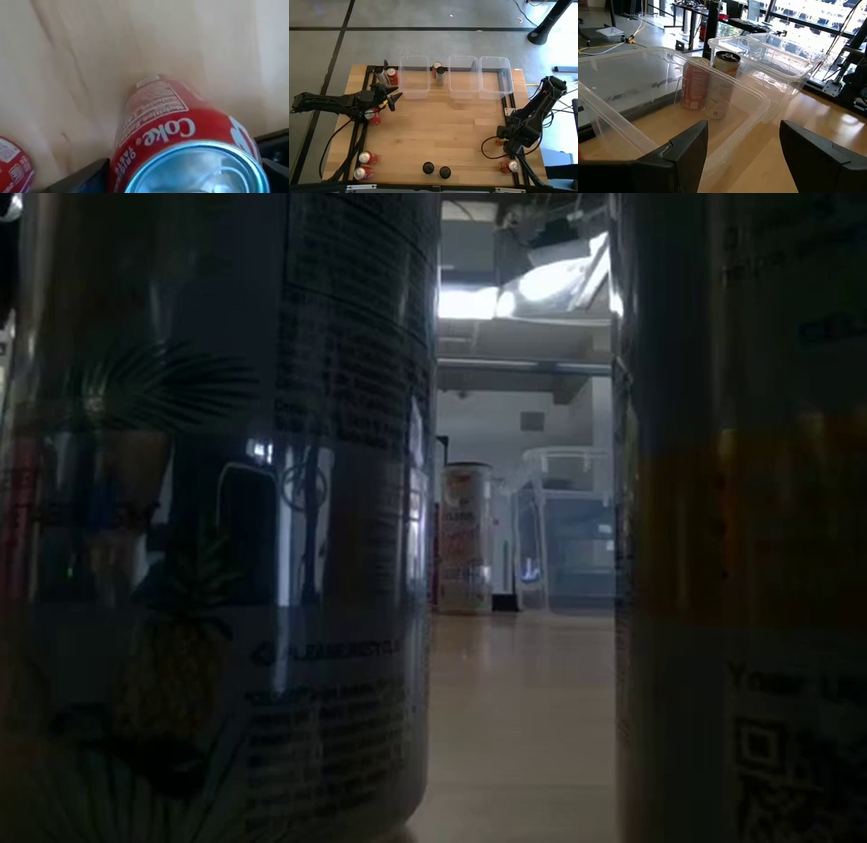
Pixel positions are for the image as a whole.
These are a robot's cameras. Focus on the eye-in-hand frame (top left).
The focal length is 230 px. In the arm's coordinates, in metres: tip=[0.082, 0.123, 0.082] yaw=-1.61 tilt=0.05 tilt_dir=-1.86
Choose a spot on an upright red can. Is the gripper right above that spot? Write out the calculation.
Upright red can: pixel (188, 188)
Spot straight below the gripper: (188, 169)
Error right in the image ≈ -0.004 m
Error up in the image ≈ 0.007 m (measured parallel to the ground, though from here the point appears below the landing spot)
Image right, in the arm's axes = (cos(yaw), sin(yaw)) = (cos(-1.61), sin(-1.61)) = (-0.039, -0.999)
Image up, in the arm's axes = (-sin(yaw), cos(yaw)) = (0.999, -0.039)
Move = error right * image right + error up * image up = -0.004 * (-0.039, -0.999) + 0.007 * (0.999, -0.039) = (0.007, 0.004) m
Goal = tip + move = (0.082, 0.123) + (0.007, 0.004) = (0.089, 0.127) m
Distance to move = sqrt(0.007^2 + 0.004^2) = 0.008 m
Lined up (within 0.02 m)? 0.008 < 0.02, so yes
